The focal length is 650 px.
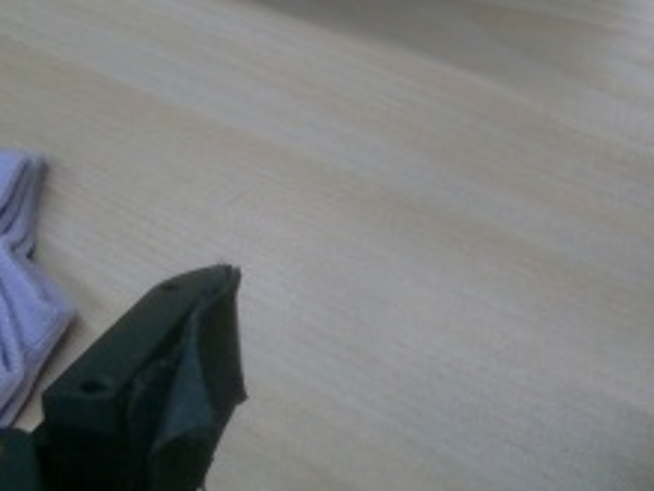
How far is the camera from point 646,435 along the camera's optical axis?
0.118 metres

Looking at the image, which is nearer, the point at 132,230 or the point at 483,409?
the point at 483,409

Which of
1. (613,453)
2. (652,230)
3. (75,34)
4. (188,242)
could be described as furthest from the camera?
(75,34)

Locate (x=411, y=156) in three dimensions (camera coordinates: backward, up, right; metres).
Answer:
(-0.163, 0.022, 0.022)

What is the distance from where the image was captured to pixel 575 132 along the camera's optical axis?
15.5 centimetres

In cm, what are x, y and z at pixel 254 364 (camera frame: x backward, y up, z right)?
(-14.4, -2.6, -1.5)

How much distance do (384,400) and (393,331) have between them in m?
0.015

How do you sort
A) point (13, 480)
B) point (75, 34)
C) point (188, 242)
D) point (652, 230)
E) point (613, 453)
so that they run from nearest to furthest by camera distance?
point (13, 480), point (613, 453), point (652, 230), point (188, 242), point (75, 34)

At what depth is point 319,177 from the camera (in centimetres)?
16.5

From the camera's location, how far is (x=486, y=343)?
0.134 meters

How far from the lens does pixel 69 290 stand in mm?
165

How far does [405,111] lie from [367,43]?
29 mm

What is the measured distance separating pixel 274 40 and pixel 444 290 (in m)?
0.095

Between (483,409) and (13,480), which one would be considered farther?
(483,409)

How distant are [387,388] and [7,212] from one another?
11.1 cm

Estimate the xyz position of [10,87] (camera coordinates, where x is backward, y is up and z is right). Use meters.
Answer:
(-0.208, 0.047, -0.094)

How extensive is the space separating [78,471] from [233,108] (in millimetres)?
131

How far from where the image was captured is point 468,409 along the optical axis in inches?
5.06

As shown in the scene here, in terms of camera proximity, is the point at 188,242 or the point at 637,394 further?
the point at 188,242

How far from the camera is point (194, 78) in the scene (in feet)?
0.631

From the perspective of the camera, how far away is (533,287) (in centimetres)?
13.8

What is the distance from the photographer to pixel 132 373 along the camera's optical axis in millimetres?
69

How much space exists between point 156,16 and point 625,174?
14.9 centimetres
